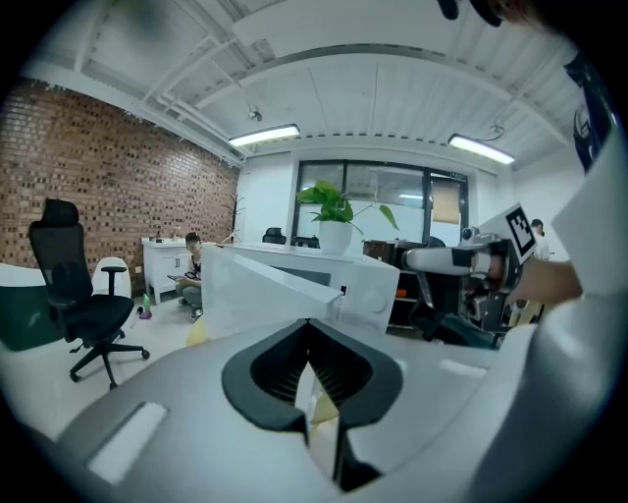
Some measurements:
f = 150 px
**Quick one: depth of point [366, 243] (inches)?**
61.9 in

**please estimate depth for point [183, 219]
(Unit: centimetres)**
200.9 cm

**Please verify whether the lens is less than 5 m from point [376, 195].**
Yep

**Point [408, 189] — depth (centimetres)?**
254.6 cm

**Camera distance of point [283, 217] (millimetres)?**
2878 mm

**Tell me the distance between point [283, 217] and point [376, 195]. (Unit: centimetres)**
191.4 cm

